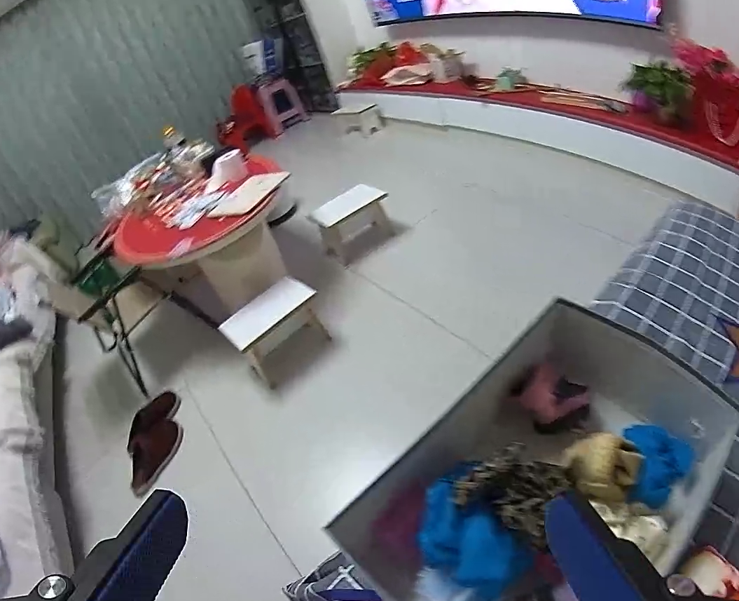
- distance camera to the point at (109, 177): 308 cm
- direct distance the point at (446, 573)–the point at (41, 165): 388 cm
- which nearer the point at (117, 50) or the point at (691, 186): The point at (691, 186)
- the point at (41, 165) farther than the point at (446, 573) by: 240 cm
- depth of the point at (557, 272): 133 cm
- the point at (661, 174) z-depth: 146 cm
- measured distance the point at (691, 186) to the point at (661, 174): 14 cm
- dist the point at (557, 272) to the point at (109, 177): 344 cm
